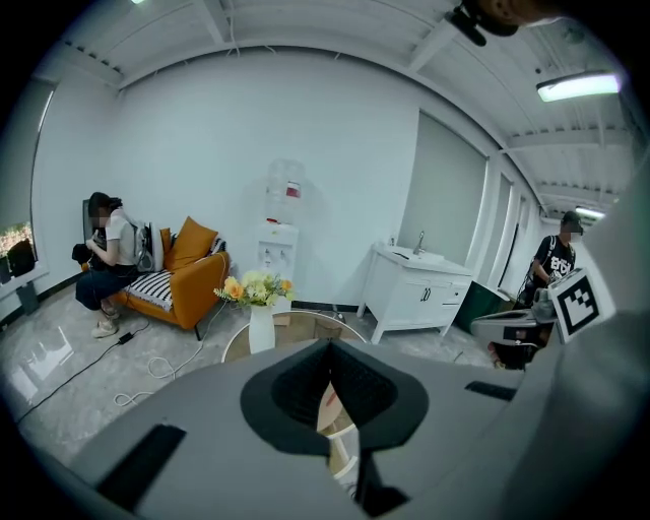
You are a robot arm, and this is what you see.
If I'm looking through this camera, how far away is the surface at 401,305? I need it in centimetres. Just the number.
115.3

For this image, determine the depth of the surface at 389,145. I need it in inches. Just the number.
46.9

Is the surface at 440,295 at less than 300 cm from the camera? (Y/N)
Y

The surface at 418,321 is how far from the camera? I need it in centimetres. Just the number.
125.4

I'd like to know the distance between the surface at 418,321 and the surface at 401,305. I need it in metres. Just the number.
0.335

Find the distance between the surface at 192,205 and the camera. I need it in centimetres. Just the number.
112.0

